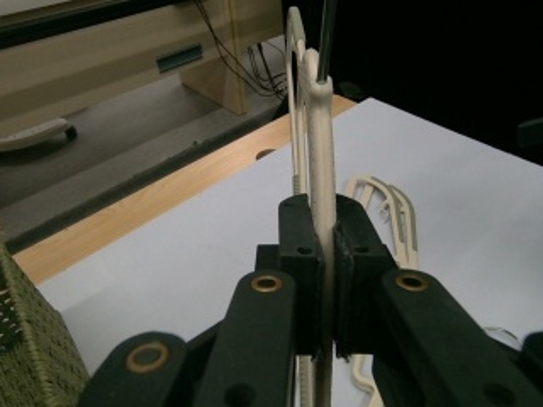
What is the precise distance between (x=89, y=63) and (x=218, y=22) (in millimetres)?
527

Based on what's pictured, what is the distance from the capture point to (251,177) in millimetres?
548

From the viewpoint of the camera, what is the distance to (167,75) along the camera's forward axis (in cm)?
148.6

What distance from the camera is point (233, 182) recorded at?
0.541 meters

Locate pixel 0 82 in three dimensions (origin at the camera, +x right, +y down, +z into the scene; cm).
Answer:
(-85.0, -38.2, 115.6)

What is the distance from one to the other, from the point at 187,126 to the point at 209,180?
50.24 inches

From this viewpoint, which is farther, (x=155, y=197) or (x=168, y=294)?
(x=155, y=197)

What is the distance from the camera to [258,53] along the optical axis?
6.138 feet

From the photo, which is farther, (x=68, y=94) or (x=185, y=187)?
(x=68, y=94)

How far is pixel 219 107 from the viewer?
1886 mm

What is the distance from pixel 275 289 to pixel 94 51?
145.6 cm

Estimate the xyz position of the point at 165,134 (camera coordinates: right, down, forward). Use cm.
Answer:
(-49.7, -32.3, 173.0)

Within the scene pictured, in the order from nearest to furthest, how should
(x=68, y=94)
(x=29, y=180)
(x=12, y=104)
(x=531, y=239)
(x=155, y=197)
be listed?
(x=531, y=239) → (x=155, y=197) → (x=12, y=104) → (x=68, y=94) → (x=29, y=180)

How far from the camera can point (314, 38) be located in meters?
1.361

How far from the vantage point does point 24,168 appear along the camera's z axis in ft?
5.257

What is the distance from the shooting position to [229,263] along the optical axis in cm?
43.4

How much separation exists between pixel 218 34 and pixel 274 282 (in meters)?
1.624
